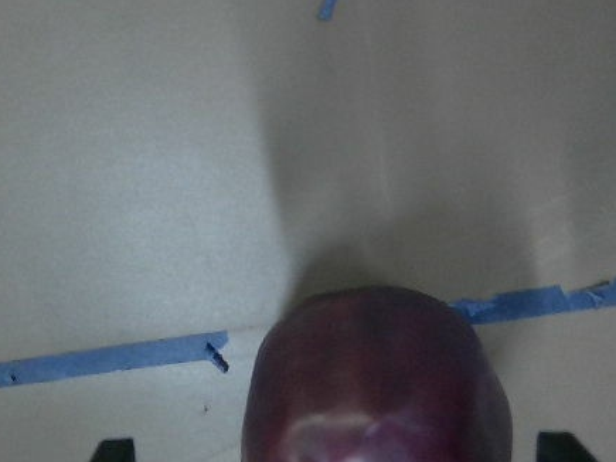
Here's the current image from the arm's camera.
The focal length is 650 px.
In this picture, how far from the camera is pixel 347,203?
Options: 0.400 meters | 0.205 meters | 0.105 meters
0.205 meters
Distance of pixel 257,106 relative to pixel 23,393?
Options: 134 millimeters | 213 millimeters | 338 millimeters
134 millimeters
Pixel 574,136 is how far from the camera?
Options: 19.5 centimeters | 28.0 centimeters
19.5 centimeters
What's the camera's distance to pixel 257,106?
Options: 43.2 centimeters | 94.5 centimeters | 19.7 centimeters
19.7 centimeters
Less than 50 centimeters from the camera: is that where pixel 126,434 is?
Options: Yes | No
Yes
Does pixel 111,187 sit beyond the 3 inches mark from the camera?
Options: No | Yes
Yes
